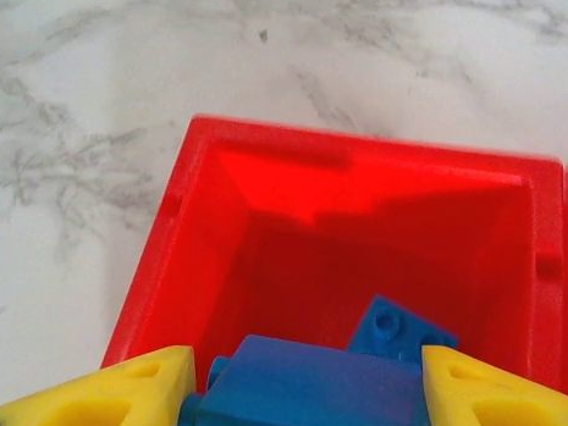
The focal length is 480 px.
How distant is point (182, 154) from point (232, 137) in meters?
0.018

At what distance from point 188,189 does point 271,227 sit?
68mm

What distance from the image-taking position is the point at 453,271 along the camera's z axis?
198 millimetres

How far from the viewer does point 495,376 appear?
78mm

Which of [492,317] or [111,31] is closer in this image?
[492,317]

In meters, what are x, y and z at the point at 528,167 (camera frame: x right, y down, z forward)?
(0.072, -0.013, 0.139)

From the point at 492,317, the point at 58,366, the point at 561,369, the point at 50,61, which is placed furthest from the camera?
the point at 50,61

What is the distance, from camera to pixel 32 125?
0.281 metres

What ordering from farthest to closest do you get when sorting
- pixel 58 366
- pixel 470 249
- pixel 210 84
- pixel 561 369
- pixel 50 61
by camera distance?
pixel 50 61 → pixel 210 84 → pixel 58 366 → pixel 470 249 → pixel 561 369

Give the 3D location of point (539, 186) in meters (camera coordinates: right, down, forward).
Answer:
(0.074, -0.008, 0.136)

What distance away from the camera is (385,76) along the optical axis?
0.831 ft

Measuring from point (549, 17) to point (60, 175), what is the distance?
0.918 feet

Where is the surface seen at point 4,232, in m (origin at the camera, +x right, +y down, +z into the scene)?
(-0.147, 0.010, 0.256)

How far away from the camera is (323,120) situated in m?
0.249

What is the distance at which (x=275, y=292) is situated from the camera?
215 mm

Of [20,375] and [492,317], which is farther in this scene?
[20,375]

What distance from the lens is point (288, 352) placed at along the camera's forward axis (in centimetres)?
9.8

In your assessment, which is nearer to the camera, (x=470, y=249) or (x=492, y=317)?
(x=492, y=317)

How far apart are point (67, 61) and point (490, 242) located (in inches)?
10.46

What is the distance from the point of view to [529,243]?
0.132 meters

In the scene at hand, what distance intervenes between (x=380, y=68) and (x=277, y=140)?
0.126 metres

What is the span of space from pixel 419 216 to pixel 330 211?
0.113 feet

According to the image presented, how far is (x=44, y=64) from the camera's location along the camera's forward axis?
29.9 cm
